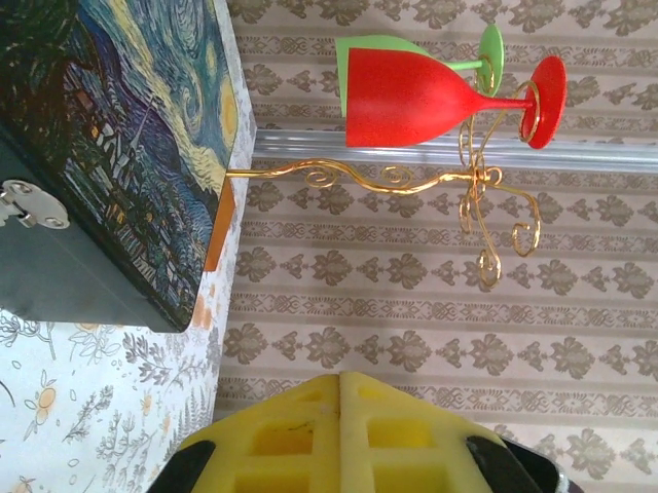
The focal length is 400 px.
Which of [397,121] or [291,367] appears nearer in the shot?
[397,121]

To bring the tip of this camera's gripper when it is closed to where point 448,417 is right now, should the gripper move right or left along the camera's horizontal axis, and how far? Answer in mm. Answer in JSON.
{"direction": "right", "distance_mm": 18}

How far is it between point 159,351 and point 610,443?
66.7 cm

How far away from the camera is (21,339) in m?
0.211

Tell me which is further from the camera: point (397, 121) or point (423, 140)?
point (423, 140)

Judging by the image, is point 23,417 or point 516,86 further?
point 516,86

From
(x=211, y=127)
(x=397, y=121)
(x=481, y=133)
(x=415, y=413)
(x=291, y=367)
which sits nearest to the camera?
(x=415, y=413)

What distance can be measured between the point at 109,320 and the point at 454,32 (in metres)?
0.601

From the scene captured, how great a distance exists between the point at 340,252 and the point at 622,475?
552mm

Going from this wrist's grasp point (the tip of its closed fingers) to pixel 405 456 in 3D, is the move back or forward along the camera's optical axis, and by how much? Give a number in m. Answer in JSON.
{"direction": "back", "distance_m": 0.035}

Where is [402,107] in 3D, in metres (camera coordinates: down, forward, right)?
(-0.110, 0.313, 0.055)

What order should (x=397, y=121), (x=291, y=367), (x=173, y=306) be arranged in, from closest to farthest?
(x=173, y=306) < (x=397, y=121) < (x=291, y=367)

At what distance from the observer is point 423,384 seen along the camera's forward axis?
63.9 cm

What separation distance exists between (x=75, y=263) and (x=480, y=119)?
73.7 cm

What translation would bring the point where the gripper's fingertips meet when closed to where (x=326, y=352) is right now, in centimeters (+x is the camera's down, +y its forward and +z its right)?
(13.9, 56.2, -1.2)

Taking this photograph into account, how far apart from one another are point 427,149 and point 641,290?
46.2 cm

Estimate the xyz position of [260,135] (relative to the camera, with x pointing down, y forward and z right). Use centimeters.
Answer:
(-22.2, 79.1, -14.2)

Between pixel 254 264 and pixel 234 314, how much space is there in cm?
9.6

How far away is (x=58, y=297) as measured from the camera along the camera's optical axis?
0.592 ft

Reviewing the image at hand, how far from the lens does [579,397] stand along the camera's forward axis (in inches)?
25.01

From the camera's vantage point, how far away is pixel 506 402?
2.069ft

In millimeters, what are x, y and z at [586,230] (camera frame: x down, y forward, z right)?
(-32, 753, 482)

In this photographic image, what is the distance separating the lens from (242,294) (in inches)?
27.36

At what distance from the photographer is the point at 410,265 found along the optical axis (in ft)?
2.367

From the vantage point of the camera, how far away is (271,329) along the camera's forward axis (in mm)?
671

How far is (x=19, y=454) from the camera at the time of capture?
214mm

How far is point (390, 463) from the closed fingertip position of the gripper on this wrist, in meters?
0.036
